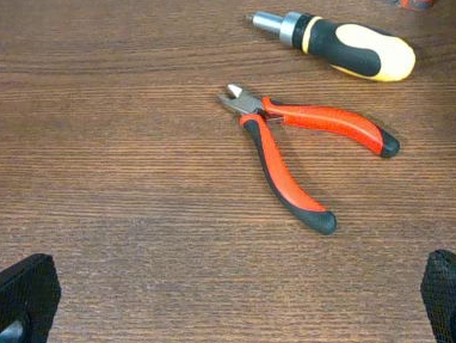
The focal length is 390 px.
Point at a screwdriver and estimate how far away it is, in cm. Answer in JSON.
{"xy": [365, 53], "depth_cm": 22.6}
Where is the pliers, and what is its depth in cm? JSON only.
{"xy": [336, 121], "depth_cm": 22.1}
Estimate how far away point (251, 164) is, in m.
0.23
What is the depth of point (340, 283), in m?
0.19
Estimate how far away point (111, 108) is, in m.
0.26
